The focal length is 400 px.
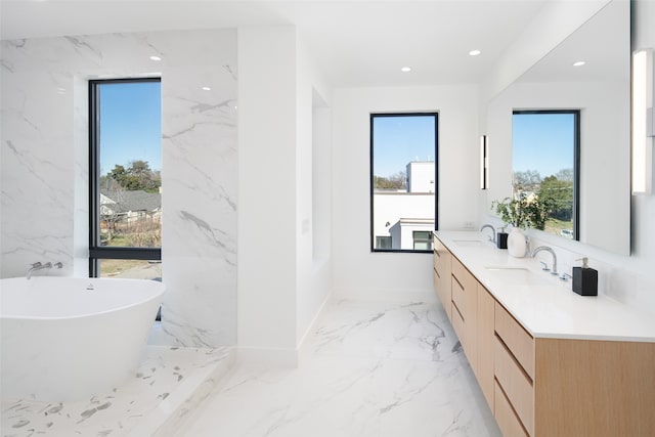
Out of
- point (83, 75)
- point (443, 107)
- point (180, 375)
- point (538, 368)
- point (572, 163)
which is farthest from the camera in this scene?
point (443, 107)

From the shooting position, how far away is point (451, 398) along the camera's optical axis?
8.36 ft

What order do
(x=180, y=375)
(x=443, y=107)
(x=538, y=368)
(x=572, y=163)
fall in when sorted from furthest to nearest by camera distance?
(x=443, y=107) > (x=180, y=375) > (x=572, y=163) > (x=538, y=368)

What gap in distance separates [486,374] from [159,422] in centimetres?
177

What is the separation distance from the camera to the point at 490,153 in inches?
154

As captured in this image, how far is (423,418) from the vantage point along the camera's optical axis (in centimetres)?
234

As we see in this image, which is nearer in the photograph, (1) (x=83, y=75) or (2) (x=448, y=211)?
(1) (x=83, y=75)

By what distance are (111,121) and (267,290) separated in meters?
2.17

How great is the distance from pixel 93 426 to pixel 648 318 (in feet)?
8.83

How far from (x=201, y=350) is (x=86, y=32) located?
2680 millimetres

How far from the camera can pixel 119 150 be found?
3.61 metres

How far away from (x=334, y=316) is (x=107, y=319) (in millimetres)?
2343

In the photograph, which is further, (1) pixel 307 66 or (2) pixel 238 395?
(1) pixel 307 66

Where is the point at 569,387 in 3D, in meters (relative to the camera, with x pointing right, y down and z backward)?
(0.88, 0.61, -1.44)

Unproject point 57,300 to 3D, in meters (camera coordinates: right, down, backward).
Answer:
(-2.18, 0.66, -3.20)

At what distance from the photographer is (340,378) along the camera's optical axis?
2.84 meters

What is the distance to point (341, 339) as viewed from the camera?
11.7 ft

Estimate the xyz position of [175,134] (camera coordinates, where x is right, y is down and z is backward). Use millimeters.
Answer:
(-1189, -657, -3100)

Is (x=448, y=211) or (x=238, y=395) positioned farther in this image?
(x=448, y=211)

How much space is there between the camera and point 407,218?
16.3 feet

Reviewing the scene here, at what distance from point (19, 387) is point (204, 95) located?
88.7 inches

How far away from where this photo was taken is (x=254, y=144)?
3.01 meters

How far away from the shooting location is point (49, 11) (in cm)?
281
